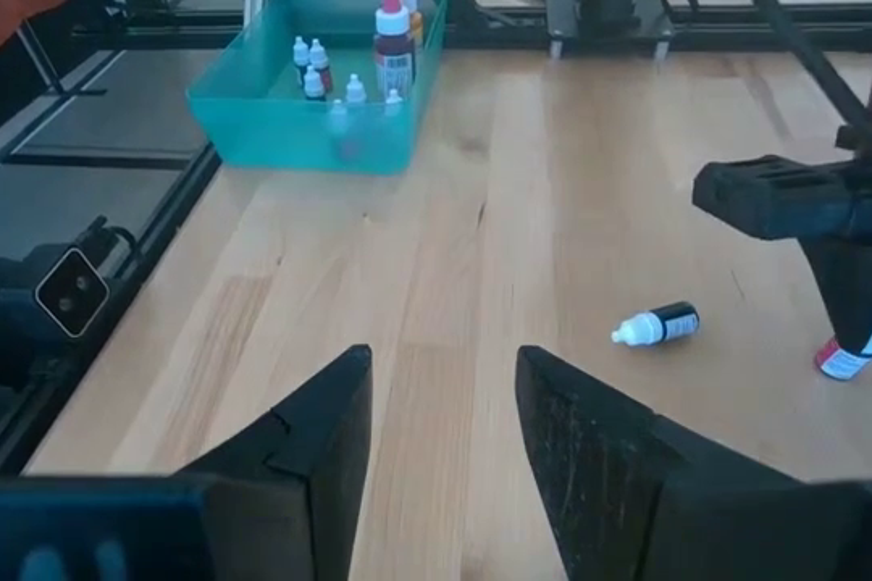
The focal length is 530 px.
(1) Would the tiny whitish food coloring bottle located at [664, 323] need a longer hook than the white cap located at [356, 89] to pull it in to the camera?
Solution: No
(2) In this photo, which edge of the small white-capped bottle located at [840, 363] faces toward the white cap located at [356, 89]: right or left?
Solution: Left
(3) If the wrist turned the camera toward the translucent green tray located at [270, 131], would it be turning left or right?
Solution: Left
(4) After rotating the image 180 degrees, does the small white-capped bottle located at [840, 363] appear to the left of the tiny whitish food coloring bottle located at [664, 323]?
Solution: Yes
(5) Suppose a leash fixed at the camera lets a toy go as far as the white cap located at [356, 89] at most. Could the toy get to the tiny whitish food coloring bottle located at [664, 323]?
Solution: Yes
(6) Which way, left or right, should the tiny whitish food coloring bottle located at [664, 323] be pushed, as seen from the camera, to bring it to the middle of the picture?
Solution: Left
